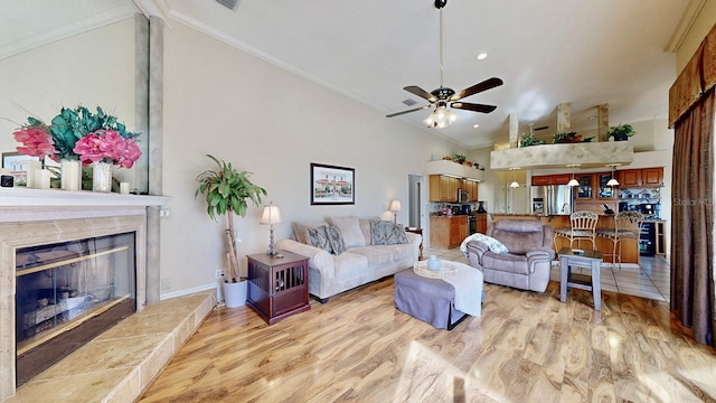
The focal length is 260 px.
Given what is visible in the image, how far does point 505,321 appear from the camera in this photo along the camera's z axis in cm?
282

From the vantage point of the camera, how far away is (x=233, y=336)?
2.50 meters

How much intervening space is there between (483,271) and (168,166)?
4.50 metres

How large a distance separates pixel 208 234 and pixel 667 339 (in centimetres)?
495

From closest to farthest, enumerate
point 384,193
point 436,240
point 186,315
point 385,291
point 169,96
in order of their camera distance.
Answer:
1. point 186,315
2. point 169,96
3. point 385,291
4. point 384,193
5. point 436,240

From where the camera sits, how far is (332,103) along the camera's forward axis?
4.79 meters

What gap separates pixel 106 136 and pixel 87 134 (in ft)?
0.37

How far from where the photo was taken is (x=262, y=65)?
378cm

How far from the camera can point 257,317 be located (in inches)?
114

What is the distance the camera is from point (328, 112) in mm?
4711

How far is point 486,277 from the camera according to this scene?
3965 mm

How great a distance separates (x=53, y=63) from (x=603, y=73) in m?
6.79

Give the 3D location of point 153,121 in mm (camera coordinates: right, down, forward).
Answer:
(-2201, -862, 2777)

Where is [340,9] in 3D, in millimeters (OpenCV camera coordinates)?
(-190, -2102, 2822)

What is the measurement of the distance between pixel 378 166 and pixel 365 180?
59cm

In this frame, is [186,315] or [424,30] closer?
[186,315]

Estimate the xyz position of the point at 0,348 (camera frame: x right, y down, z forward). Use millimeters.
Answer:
(-1996, 821, 1438)

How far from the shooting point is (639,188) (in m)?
6.79

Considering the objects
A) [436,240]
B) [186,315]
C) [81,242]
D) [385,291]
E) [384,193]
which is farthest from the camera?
[436,240]

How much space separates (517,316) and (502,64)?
11.6 feet

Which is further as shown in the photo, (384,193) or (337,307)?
(384,193)

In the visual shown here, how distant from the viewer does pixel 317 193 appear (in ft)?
14.9

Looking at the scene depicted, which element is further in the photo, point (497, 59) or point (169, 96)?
point (497, 59)
